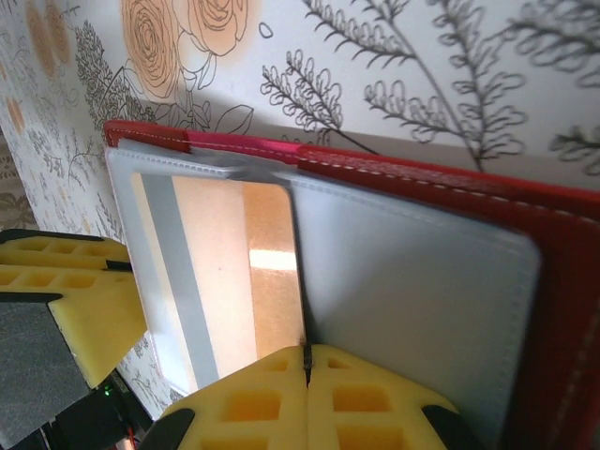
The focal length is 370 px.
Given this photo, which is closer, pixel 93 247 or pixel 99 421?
pixel 93 247

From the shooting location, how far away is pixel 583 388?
0.175 ft

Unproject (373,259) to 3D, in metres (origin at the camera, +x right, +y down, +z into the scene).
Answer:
(0.013, 0.006, 0.069)

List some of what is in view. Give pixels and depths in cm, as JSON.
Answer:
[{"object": "tan card", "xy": [225, 272], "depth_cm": 9.6}]

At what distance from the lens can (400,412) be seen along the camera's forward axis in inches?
2.41

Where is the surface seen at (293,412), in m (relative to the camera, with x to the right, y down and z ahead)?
(-0.001, 0.031, 0.061)

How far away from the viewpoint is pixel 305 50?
2.88 inches

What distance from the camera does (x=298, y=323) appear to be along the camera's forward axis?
0.09 metres

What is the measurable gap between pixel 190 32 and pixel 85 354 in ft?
0.36

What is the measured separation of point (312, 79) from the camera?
7.4 centimetres

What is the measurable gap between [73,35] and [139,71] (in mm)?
70

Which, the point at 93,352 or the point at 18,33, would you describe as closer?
the point at 93,352

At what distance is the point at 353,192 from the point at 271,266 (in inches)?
1.14

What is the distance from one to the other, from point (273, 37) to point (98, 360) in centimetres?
11.9

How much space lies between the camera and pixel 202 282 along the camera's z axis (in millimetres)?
104

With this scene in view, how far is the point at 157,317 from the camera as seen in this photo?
13.2cm

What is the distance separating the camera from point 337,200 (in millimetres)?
70

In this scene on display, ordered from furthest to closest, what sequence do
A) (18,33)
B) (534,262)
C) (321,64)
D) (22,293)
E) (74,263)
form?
1. (18,33)
2. (74,263)
3. (22,293)
4. (321,64)
5. (534,262)
